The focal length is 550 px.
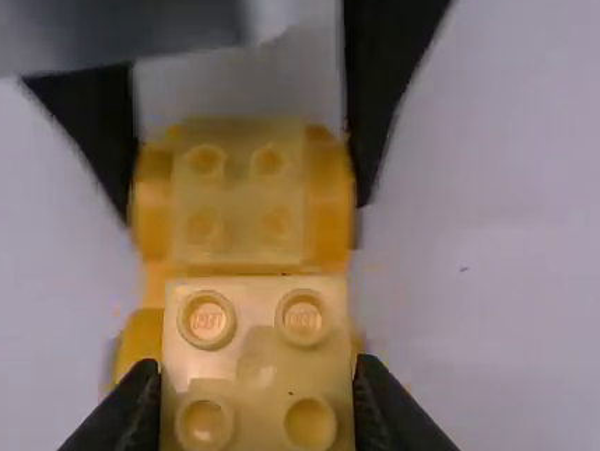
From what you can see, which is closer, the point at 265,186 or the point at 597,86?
the point at 265,186

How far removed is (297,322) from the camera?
0.09 metres

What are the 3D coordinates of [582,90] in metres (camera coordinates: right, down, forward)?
(0.094, -0.046, 0.188)

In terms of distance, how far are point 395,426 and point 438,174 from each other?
0.379ft

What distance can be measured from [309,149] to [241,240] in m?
0.03

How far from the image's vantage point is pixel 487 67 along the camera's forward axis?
0.621 feet

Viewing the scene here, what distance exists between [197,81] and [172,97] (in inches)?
0.40

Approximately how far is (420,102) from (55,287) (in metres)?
0.13

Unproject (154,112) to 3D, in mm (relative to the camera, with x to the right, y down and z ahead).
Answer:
(-48, -37, 177)

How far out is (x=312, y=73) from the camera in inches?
7.30

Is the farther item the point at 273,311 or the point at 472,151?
the point at 472,151

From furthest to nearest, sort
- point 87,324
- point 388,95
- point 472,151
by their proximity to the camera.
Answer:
1. point 472,151
2. point 87,324
3. point 388,95

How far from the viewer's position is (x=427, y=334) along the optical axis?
0.16 m

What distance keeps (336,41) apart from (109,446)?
0.16 meters

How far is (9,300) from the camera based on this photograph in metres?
0.15

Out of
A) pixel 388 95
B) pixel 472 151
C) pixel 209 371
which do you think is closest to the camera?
pixel 209 371

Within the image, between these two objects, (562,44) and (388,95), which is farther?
(562,44)

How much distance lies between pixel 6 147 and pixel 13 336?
0.204 feet

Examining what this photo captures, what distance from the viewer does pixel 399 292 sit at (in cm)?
16.1

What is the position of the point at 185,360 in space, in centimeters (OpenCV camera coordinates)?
(-1.9, 2.2, 8.9)

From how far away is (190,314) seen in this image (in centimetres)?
9.2

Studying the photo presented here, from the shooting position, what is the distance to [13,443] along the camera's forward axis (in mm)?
142

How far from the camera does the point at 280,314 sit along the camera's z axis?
3.59 inches
